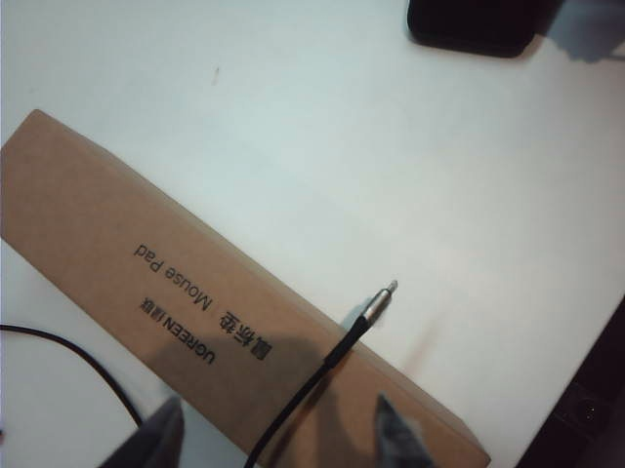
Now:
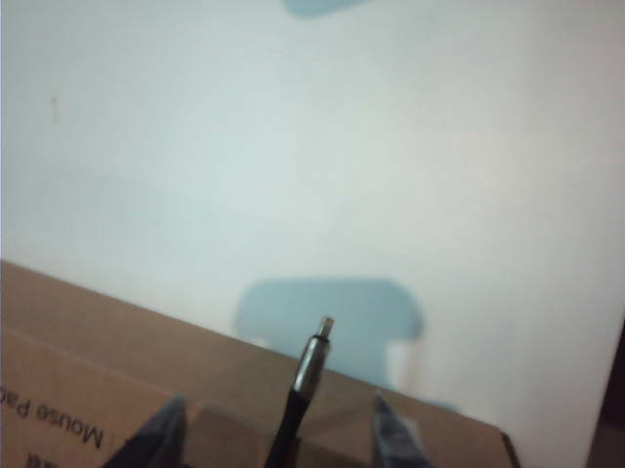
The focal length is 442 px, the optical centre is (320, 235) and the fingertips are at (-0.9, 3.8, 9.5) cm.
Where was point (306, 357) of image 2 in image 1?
[377, 299]
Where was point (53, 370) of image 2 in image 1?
[191, 246]
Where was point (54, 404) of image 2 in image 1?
[181, 270]
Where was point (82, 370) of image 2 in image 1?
[213, 255]
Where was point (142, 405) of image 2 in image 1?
[249, 292]
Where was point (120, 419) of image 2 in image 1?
[229, 295]
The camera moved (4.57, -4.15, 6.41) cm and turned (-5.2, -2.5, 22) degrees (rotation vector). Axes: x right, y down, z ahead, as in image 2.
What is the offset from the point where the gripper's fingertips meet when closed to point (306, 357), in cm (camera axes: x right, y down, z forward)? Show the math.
Match in image 1: (377, 299)
Lens distortion: small
Without the rotation = (377, 299) rotated by (5.2, 2.5, -22) degrees = (408, 230)
Parallax in y = 230 − 357 = -127 px
Pixels from centre = 230 − 235 = -5 px
Depth = (focal length × move down − pixels from centre × move ahead) ÷ parallax = (442 × (-4.15) − (-5) × 6.41) ÷ (-127) = (-1834.3 − (-32.05)) ÷ (-127) = -1802.25 ÷ (-127) = 14.2 cm
Right of the camera = (x − centre x) × depth ÷ focal length = (306 − 320) × 14.2 ÷ 442 = -0.4 cm
Down from the camera = (y − centre y) × depth ÷ focal length = (357 − 235) × 14.2 ÷ 442 = 3.9 cm
From the fingertips = (right, down, depth) − fingertips = (-0.4, 3.9, 14.2) − (-0.9, 3.8, 9.5) = (0.5, 0.1, 4.7) cm
Between the fingers? no
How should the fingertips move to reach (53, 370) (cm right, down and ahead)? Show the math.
Match in image 1: (191, 246)
Lens distortion: small
Without the rotation = (191, 246) rotated by (5.2, 2.5, -22) degrees = (217, 250)
Parallax in x = 217 − 53 = 164 px
Pixels from centre = 217 − 320 = -103 px
Depth = (focal length × move right − pixels from centre × move ahead) ÷ parallax = (442 × 4.57 − (-103) × 6.41) ÷ 164 = (2019.94 − (-660.23)) ÷ 164 = 2680.17 ÷ 164 = 16.3 cm
Right of the camera = (x − centre x) × depth ÷ focal length = (53 − 320) × 16.3 ÷ 442 = -9.8 cm
Down from the camera = (y − centre y) × depth ÷ focal length = (370 − 235) × 16.3 ÷ 442 = 5.0 cm
From the fingertips = (right, down, depth) − fingertips = (-9.8, 5.0, 16.3) − (-0.9, 3.8, 9.5) = (-8.9, 1.2, 6.8) cm
Between the fingers? no
